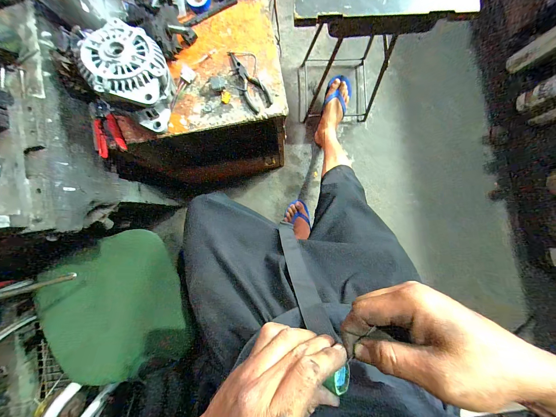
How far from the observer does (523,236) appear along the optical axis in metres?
1.050

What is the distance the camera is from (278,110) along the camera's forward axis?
1.718 ft

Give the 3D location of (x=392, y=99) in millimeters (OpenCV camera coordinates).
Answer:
(497, -475, 1030)

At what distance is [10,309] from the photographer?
0.856 meters

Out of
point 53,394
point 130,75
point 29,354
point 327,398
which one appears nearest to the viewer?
point 327,398

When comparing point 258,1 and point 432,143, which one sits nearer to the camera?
point 258,1

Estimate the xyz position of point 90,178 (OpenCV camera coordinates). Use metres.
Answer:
(-0.408, -0.066, 0.517)

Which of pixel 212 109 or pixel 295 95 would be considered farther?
pixel 295 95

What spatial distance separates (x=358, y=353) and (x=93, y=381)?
2.946ft

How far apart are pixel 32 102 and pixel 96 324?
639 mm

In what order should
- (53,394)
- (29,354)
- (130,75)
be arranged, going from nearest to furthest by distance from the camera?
(130,75), (53,394), (29,354)

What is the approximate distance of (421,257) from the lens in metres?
1.052

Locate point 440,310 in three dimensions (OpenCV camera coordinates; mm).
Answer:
(117, 73, 170)

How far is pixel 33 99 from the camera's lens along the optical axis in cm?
45.7

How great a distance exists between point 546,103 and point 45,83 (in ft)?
4.916

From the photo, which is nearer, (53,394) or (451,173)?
(53,394)

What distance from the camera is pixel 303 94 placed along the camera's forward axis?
1046 mm

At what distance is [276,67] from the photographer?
53.2 cm

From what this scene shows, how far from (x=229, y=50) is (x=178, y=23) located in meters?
0.116

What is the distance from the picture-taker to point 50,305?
69.8cm

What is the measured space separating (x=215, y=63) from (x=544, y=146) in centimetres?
123.4

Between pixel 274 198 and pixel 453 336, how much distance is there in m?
0.869

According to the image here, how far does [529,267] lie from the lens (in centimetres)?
106.4
